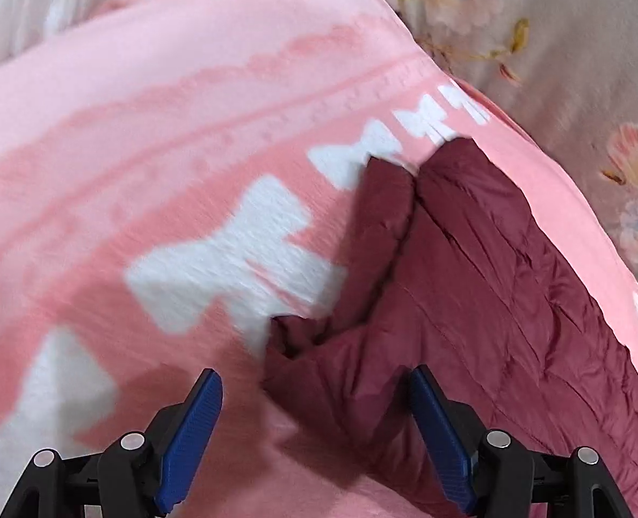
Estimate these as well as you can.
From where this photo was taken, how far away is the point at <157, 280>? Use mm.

145 mm

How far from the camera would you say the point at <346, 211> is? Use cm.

22.2 cm

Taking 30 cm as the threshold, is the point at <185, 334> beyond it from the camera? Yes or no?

No

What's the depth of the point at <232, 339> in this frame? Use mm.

145 mm

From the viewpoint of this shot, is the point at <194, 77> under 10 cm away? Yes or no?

No

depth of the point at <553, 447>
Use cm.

14.1 cm

